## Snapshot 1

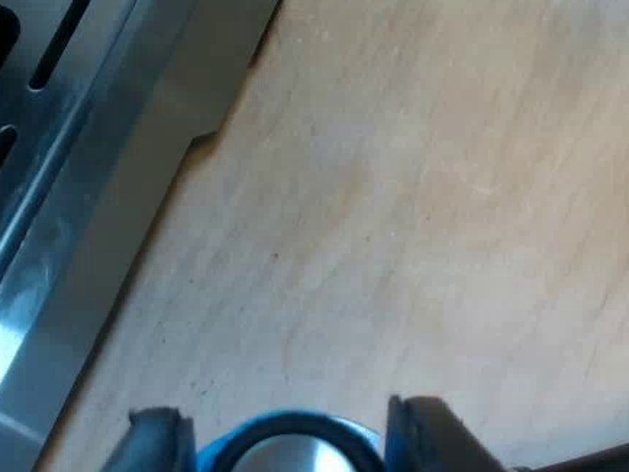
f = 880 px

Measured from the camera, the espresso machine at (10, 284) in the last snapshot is 8.5in away.
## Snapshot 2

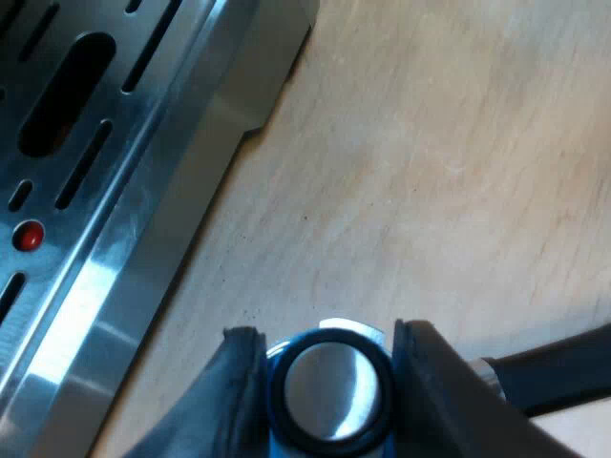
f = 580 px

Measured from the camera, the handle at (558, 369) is 7.3in away.
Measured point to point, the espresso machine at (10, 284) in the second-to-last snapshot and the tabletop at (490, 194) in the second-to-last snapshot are 5.7in apart.
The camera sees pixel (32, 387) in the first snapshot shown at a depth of 8.7in.
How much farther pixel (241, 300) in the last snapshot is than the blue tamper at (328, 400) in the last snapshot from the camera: 5.1in.
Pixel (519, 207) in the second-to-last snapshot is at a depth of 10.8in.
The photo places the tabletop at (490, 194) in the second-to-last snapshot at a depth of 10.9in.
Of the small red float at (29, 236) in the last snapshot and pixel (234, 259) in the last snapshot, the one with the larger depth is pixel (234, 259) in the last snapshot.
